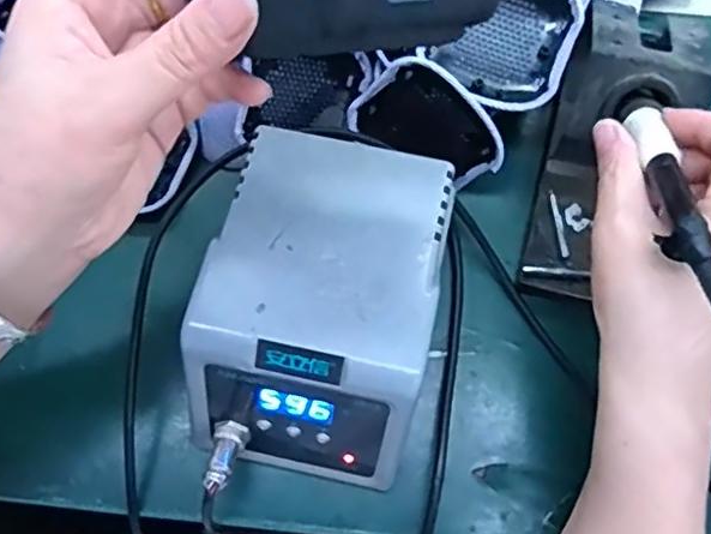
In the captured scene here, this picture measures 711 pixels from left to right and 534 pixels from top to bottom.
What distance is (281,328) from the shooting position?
1.029 feet

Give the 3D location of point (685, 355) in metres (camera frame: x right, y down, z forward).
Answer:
(0.142, 0.039, 0.296)

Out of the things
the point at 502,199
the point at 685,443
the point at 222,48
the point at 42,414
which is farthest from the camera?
the point at 502,199

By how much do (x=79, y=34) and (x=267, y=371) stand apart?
159 mm

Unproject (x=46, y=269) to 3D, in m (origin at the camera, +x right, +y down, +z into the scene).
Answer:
(-0.118, 0.001, 0.261)

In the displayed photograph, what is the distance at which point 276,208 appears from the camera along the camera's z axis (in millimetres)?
340

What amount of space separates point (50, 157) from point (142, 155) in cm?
5.4

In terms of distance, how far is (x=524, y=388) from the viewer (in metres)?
0.400

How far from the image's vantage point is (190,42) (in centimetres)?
22.5

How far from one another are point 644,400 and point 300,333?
15.5 centimetres

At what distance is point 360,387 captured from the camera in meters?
0.312

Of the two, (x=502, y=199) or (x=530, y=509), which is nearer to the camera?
(x=530, y=509)

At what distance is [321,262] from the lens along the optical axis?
1.072 ft

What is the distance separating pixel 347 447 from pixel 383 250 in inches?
4.14

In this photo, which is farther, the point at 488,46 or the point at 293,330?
the point at 488,46

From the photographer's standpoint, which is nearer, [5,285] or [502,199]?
[5,285]

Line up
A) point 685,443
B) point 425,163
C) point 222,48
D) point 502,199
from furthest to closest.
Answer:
1. point 502,199
2. point 425,163
3. point 685,443
4. point 222,48

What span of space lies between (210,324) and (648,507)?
0.701ft

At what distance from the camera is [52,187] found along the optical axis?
0.233m

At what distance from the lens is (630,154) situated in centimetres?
33.0

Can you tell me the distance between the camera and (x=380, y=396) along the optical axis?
313 mm

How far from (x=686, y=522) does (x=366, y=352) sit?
0.540ft

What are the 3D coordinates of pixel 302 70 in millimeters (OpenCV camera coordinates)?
(-32, -116, 415)
